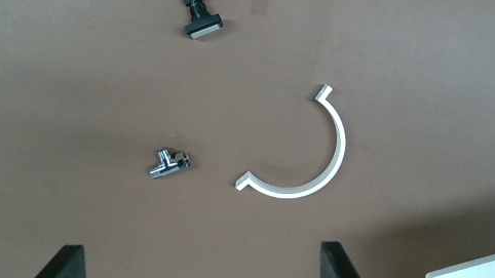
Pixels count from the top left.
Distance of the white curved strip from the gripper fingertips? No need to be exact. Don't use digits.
forty centimetres
